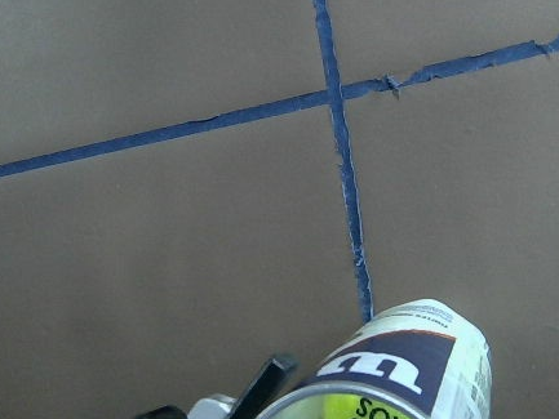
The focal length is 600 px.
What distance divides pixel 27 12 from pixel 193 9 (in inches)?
6.12

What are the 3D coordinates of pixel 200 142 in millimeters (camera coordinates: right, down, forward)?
(-57, -49, 431)

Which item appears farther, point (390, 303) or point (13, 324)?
point (13, 324)

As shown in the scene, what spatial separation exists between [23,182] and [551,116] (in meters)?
0.393

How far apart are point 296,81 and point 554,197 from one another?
0.586ft

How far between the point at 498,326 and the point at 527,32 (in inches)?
7.01

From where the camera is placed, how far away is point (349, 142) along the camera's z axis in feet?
1.297

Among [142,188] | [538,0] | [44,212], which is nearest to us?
[538,0]

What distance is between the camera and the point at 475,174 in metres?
0.369

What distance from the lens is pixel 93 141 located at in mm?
461

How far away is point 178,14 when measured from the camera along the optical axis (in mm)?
439

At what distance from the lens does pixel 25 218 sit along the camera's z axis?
0.481 metres

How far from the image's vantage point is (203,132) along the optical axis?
43.1cm

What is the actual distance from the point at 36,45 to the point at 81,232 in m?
0.162

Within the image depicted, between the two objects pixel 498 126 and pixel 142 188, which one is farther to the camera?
pixel 142 188

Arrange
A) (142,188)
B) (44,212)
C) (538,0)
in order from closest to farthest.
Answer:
(538,0), (142,188), (44,212)

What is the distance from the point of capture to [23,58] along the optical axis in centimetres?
48.6

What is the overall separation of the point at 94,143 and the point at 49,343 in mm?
162

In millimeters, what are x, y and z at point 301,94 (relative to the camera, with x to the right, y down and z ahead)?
(15, -79, 407)

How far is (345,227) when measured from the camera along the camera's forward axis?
39.5cm

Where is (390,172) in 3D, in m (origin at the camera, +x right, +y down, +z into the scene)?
(0.071, -0.024, 0.386)

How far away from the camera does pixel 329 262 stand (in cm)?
39.7
